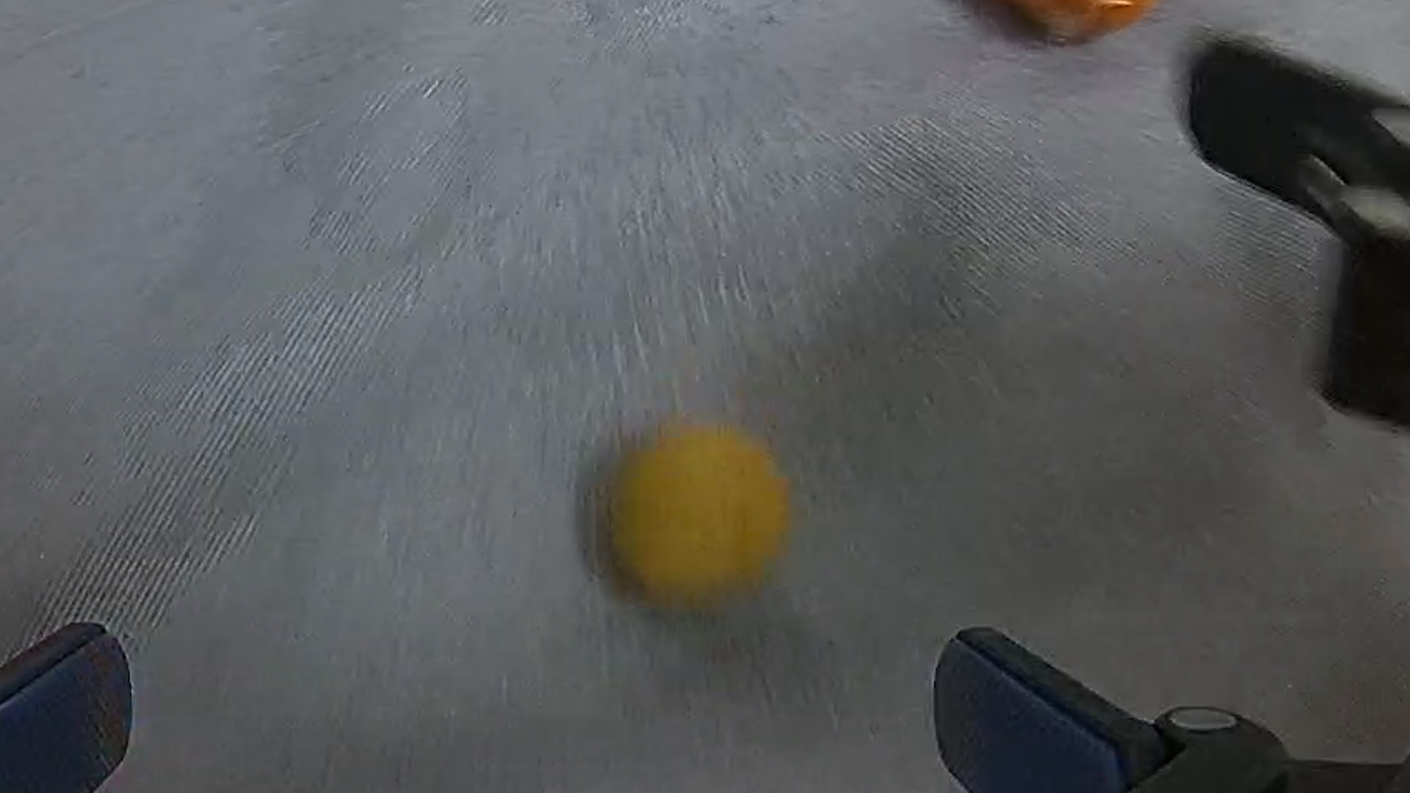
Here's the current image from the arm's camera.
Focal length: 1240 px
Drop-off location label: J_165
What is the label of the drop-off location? The drop-off location label is J_165.
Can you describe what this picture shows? A blurry view from a gripper shows a round yellow object on a grey surface, with part of a shiny orange object at the top and a black mechanical part on the right.
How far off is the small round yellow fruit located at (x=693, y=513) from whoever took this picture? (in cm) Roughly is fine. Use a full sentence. The depth of the small round yellow fruit located at (x=693, y=513) is 19 cm.
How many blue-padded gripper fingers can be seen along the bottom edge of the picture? There are two blue-padded fingers along the bottom edge.
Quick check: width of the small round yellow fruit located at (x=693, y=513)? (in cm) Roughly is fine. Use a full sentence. To fit around the small round yellow fruit located at (x=693, y=513), the fingers should spread 3 cm.
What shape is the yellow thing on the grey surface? The yellow thing is round.
